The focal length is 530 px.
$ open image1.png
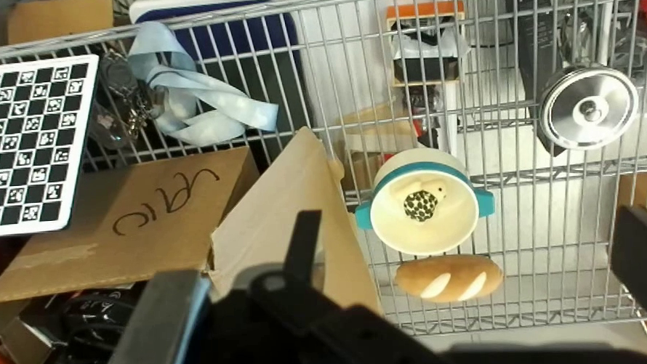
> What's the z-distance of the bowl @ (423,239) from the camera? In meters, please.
0.68m
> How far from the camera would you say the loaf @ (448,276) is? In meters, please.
0.73m
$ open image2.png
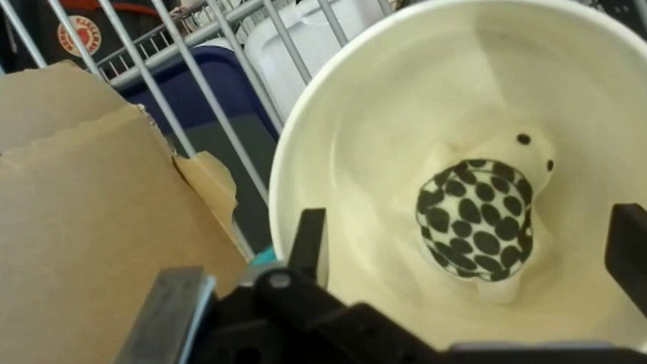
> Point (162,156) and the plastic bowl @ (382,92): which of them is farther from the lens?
Point (162,156)
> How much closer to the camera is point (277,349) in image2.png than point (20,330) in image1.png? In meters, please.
0.47m
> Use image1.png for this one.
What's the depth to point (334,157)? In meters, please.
0.67m
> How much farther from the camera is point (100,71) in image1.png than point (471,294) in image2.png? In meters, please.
0.40m
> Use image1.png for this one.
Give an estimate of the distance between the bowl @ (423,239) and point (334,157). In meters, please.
0.16m
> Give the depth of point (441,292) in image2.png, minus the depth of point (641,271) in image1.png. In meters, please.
0.07m
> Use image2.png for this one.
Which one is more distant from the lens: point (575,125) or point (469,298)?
Point (469,298)
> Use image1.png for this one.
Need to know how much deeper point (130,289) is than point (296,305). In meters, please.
0.42m
